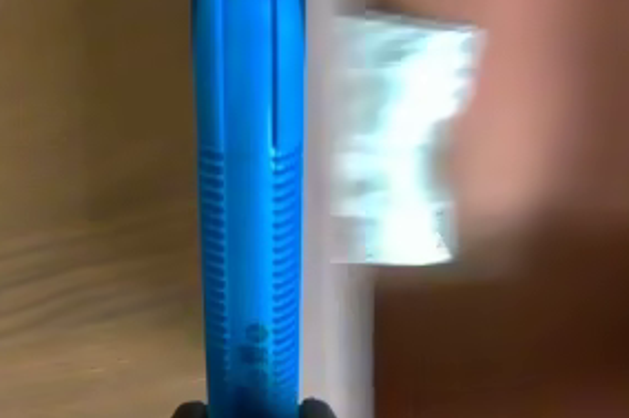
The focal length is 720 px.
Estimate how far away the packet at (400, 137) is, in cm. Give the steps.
True size ≈ 8.4 cm
Opposite edges: (394, 264), (407, 16)
Size in pixels = √((407 − 394)² + (264 − 16)²) = 248 px
Distance = focal length × true size ÷ size in pixels = 720 × 8.4 ÷ 248 = 24.4 cm
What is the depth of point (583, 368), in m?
0.308
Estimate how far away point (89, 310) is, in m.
0.256
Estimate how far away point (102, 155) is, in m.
0.252
